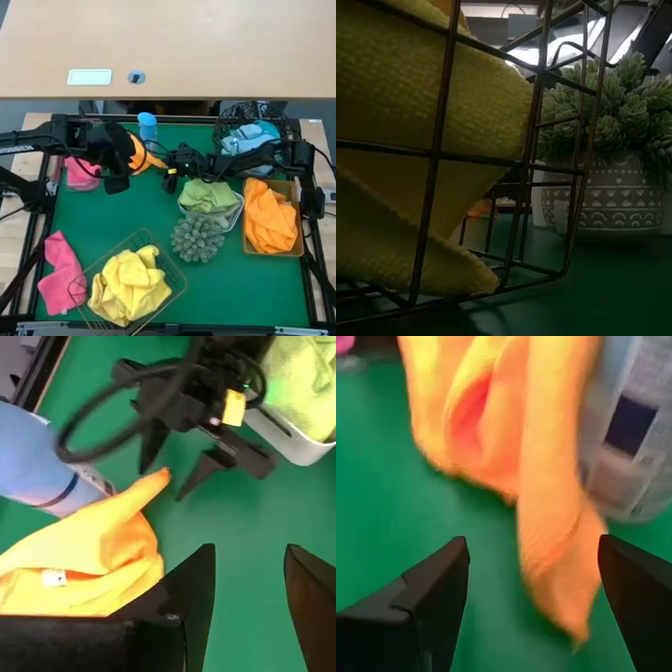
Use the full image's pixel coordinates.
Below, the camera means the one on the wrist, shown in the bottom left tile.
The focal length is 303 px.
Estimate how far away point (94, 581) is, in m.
0.289
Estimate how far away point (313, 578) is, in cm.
7.8
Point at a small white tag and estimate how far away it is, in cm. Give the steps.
Position in the image: (53, 580)
Endpoints: (41, 578), (66, 578)
Apparent span = 66 - 41 = 25 px
Actual span ≈ 2.3 cm
Distance from the camera = focal length × actual span / apparent span = 303 × 2.3 / 25 = 27.9 cm
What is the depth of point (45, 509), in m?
0.241
